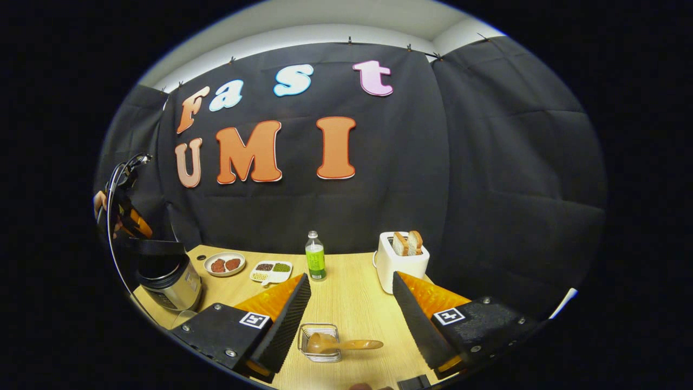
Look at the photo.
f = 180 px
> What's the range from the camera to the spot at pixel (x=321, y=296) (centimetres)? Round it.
Maybe 46 cm.
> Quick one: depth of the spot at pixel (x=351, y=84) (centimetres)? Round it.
65 cm from the camera.
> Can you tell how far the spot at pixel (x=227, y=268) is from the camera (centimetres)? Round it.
About 53 cm from the camera.
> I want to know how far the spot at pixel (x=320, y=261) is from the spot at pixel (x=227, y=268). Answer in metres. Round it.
approx 0.42 m
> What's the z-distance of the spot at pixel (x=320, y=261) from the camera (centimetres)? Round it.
54 cm or so.
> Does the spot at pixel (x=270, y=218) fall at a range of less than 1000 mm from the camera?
Yes.
